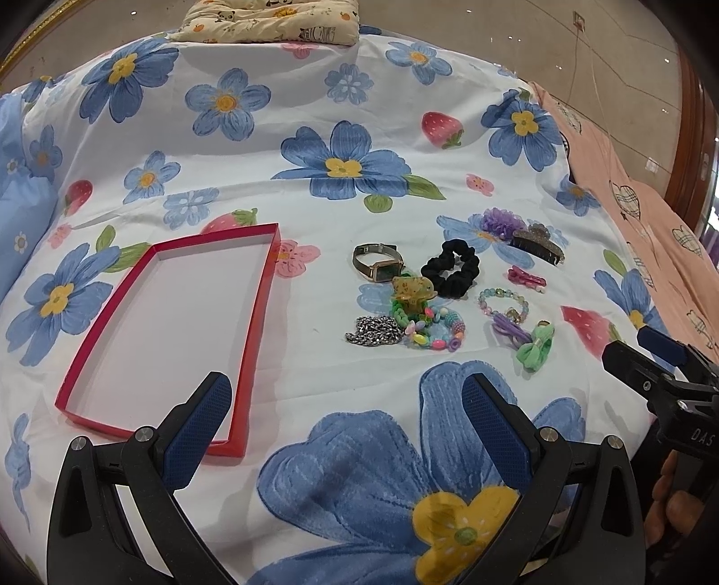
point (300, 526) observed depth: 122 mm
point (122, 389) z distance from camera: 191 mm
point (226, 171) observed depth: 491 mm
